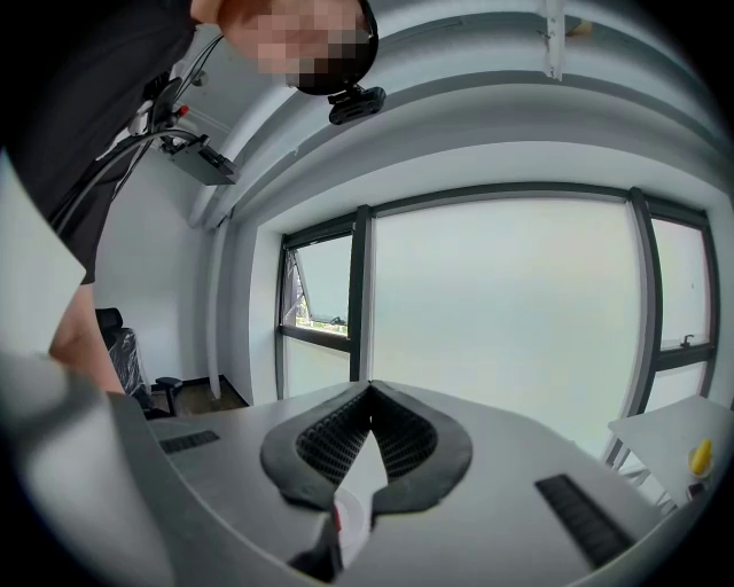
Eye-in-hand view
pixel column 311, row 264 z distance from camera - 145.3 cm
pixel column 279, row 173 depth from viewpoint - 93.8 cm
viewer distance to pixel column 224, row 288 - 159.2 cm
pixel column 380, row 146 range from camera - 65.8 cm
